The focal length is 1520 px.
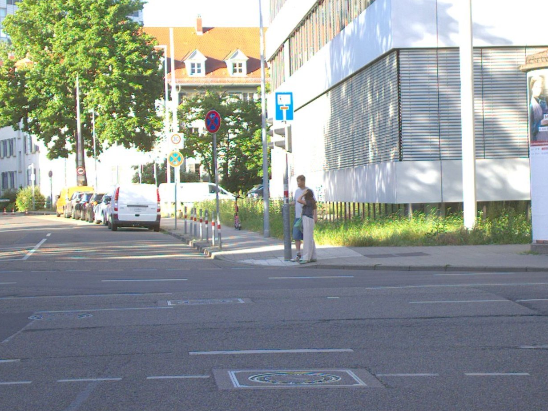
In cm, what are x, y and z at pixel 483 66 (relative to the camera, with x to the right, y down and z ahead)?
(526, -346, 3820)

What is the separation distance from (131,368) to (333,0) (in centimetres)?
4999

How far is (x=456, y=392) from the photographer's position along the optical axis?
1123cm

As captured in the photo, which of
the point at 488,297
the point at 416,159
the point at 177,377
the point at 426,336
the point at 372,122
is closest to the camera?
the point at 177,377

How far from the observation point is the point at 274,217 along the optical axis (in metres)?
51.7

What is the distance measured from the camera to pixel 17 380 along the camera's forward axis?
1232 cm

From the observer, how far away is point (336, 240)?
123 ft

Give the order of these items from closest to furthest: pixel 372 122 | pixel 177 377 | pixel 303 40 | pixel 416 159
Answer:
pixel 177 377, pixel 416 159, pixel 372 122, pixel 303 40

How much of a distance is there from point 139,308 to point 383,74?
2930 cm

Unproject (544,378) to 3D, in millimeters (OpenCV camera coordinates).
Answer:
(2107, 1342, 11848)

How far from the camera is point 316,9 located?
2629 inches

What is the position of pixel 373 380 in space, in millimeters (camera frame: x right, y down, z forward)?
(774, 1352, 11831)

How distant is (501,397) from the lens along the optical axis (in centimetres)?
1102

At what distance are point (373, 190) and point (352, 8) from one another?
8973 mm

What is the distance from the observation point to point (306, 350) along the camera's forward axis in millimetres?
13983

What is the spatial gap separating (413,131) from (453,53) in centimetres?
239

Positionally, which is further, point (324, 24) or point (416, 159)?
point (324, 24)

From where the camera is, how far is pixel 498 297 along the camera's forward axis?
64.7 ft

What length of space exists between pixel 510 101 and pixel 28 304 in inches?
953

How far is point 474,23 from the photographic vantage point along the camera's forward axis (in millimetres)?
42108

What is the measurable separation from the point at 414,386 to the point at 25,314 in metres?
8.58

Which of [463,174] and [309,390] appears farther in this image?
[463,174]

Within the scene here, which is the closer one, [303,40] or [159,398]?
[159,398]
